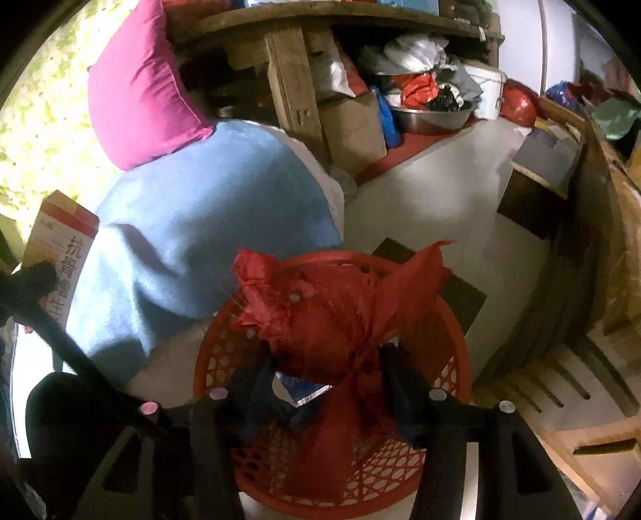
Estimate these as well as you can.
Now find how far the spot at <225, 362> is from the spot at <164, 153>.
1. 7.8 inches 2. 16.2 inches
2
Work out how far the spot at <442, 95> is from the camera's viewpoint.
1. 29.9 inches 2. 49.1 inches
1
Measure how far the spot at <319, 311> and the spot at <509, 296> are from each other.
1. 24.9 inches 2. 13.5 inches
1
camera to the spot at <509, 296> distance pls
1. 13.5 inches 2. 20.2 inches
2
Based on this photo, what's the distance between the spot at <401, 117> and the spot at <442, 95>?
1. 13.9 inches 2. 9.3 inches
2
